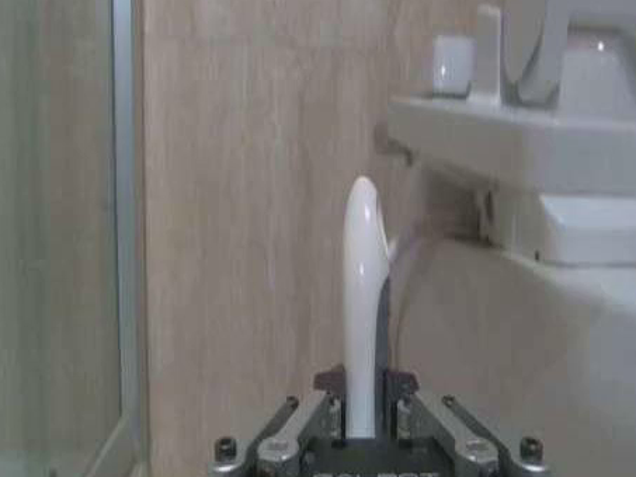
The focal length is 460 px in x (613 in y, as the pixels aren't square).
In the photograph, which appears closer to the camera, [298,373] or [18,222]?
[18,222]

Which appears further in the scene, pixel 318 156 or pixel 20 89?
pixel 318 156

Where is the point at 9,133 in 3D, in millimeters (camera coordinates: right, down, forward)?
(-299, -76, 460)

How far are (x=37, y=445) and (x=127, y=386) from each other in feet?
0.436

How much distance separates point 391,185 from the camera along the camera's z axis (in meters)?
0.694

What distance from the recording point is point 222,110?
2.173 ft

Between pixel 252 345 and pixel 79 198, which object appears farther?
pixel 252 345

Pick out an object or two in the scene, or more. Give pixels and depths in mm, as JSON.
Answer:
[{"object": "toilet brush", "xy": [362, 307], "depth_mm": 171}]

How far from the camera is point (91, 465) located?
60.8 centimetres

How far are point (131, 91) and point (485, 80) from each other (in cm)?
46.4

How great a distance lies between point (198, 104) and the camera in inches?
25.90

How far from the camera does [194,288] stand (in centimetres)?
65.4

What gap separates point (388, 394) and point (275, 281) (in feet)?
1.683

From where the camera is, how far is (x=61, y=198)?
55.9 centimetres

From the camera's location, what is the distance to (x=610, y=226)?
309mm

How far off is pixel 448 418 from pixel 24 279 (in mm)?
513

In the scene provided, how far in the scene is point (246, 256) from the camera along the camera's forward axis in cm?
66.6

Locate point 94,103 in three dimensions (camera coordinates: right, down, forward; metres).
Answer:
(-0.286, -0.131, 0.604)
